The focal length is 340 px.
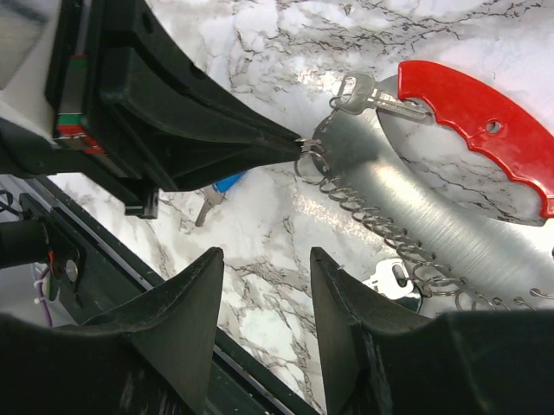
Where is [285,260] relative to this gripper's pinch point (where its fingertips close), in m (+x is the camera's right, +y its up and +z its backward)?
(0.011, -0.020, -0.115)

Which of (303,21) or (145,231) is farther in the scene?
(145,231)

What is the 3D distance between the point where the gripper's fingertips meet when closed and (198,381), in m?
0.060

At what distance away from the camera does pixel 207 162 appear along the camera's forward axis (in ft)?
0.633

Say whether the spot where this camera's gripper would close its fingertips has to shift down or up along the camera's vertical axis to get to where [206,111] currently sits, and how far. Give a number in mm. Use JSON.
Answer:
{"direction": "up", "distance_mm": 66}

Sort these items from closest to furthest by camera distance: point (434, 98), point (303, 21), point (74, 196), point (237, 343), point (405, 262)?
1. point (434, 98)
2. point (405, 262)
3. point (303, 21)
4. point (237, 343)
5. point (74, 196)

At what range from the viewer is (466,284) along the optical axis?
0.626 ft

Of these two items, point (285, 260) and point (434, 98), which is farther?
point (285, 260)

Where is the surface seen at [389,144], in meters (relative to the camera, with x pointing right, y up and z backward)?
(0.068, 0.040, -0.208)

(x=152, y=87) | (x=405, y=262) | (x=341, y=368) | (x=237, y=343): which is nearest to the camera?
(x=341, y=368)

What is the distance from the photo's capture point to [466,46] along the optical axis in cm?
18.2

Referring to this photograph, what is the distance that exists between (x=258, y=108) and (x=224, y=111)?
0.321 feet

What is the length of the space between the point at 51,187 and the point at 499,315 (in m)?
0.576

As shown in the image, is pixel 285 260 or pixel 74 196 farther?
pixel 74 196

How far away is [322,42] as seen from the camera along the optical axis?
9.02 inches

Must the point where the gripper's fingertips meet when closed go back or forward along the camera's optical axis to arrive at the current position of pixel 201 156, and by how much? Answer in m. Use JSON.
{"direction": "forward", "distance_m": 0.040}

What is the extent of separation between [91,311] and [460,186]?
458 mm

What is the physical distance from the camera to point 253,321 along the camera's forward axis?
28.8 centimetres

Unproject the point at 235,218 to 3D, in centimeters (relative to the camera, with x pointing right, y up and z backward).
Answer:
(-3.7, -0.8, -28.9)

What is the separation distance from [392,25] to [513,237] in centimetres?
13.9

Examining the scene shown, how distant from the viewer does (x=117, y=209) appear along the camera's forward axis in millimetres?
392

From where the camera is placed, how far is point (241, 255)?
0.947ft

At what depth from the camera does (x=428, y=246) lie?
0.199 m

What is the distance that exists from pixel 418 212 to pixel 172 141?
0.144m

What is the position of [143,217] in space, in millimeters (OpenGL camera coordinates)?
(-78, -5, -194)

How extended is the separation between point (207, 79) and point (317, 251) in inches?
3.98

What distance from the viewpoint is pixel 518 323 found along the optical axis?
33mm
